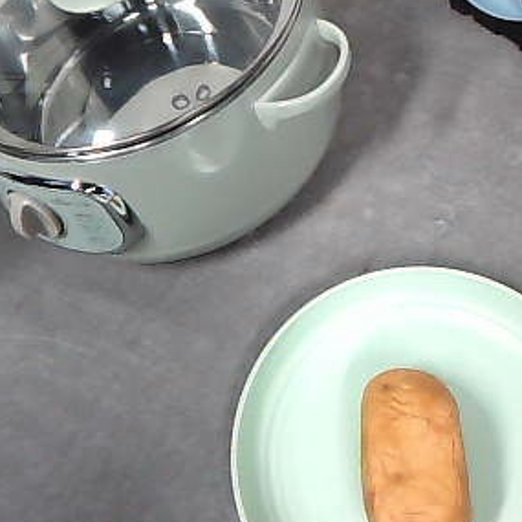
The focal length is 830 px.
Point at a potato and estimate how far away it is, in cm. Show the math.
Pixel: (411, 427)
Endpoints: (361, 468), (463, 459)
Size in the image = √((463 - 361)² + (468 - 459)²) = 102 px
Actual size ≈ 4.9 cm
Depth = focal length · actual size / size in the image = 830 · 4.9 / 102 = 39.9 cm
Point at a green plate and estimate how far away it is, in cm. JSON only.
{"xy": [447, 323], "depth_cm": 48.3}
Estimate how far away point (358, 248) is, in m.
0.535
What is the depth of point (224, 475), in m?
0.470
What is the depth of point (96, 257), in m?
0.579
